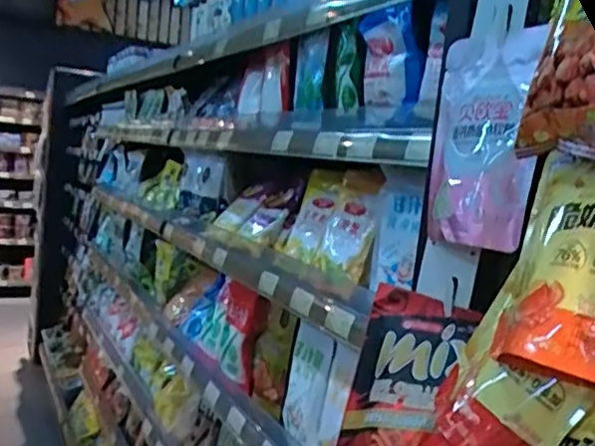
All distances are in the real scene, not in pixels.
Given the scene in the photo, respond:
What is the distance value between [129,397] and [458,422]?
2392mm

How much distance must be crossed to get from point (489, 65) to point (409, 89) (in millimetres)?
312

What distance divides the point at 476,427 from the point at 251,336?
951mm

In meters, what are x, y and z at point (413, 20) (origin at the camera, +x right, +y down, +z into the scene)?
(0.145, -0.255, 0.802)

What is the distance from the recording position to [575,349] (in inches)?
14.26

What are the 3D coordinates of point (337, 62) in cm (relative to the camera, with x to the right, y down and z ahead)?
(6.4, -25.6, 101.7)

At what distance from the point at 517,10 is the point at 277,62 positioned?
0.781 m

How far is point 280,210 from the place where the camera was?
136.5cm

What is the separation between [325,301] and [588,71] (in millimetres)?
684

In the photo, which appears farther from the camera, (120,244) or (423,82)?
(120,244)

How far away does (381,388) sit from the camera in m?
0.542

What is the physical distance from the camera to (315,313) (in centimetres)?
104.7

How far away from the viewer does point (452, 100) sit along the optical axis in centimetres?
55.9

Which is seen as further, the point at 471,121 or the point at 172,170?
the point at 172,170

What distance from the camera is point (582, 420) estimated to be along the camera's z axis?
398 millimetres

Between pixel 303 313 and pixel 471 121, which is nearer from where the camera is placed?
pixel 471 121

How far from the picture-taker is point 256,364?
1.329 metres

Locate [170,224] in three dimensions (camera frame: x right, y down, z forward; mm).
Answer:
(-383, 5, 1933)

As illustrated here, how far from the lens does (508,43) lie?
1.689ft

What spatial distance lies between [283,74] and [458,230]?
0.812 m

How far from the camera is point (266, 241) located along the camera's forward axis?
1.344 m

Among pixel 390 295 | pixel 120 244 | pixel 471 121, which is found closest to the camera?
pixel 471 121

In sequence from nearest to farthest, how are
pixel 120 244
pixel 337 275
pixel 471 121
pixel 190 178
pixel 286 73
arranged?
pixel 471 121 → pixel 337 275 → pixel 286 73 → pixel 190 178 → pixel 120 244
